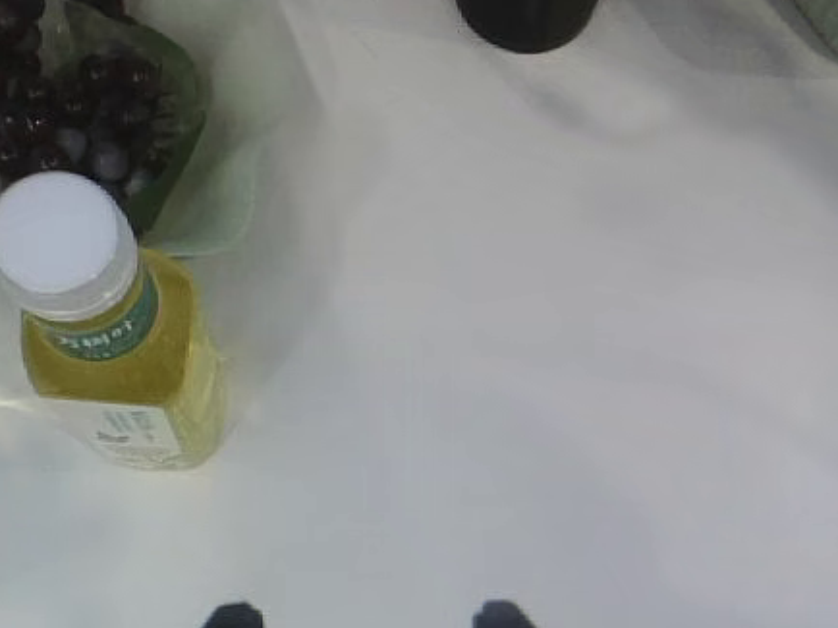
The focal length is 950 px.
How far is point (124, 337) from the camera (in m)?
0.312
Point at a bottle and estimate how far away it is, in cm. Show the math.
Position in the image: (118, 352)
Opposite edges: (22, 351), (195, 292)
Size in the image = sqrt((195 - 22)**2 + (351 - 292)**2) = 183 px
True size ~ 6.4 cm
Distance = focal length * true size / size in the image = 950 * 6.4 / 183 = 33.2 cm
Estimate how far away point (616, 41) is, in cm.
53.5
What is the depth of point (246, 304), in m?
0.488
